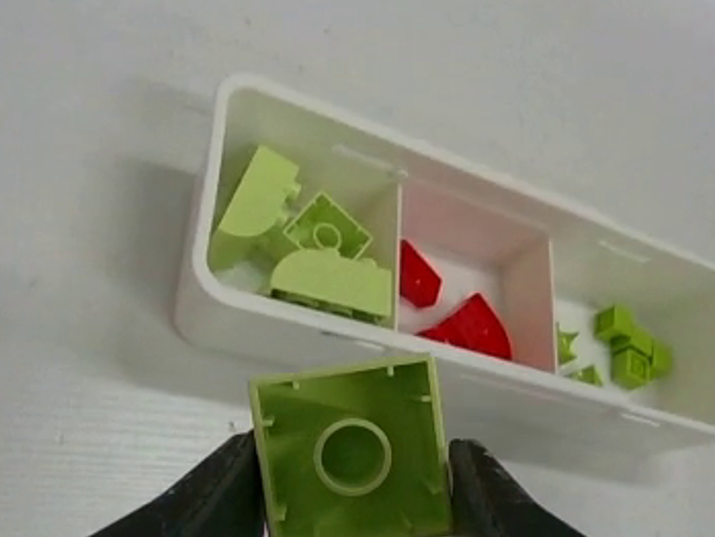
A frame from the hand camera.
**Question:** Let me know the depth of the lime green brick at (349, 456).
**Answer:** roughly 5.3 in

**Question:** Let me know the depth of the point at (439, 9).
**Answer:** roughly 19.4 in

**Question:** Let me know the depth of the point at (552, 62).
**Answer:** roughly 20.7 in

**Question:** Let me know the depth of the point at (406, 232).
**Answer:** roughly 15.4 in

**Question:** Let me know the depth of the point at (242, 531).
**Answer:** roughly 4.5 in

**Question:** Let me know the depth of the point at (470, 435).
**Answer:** roughly 14.7 in

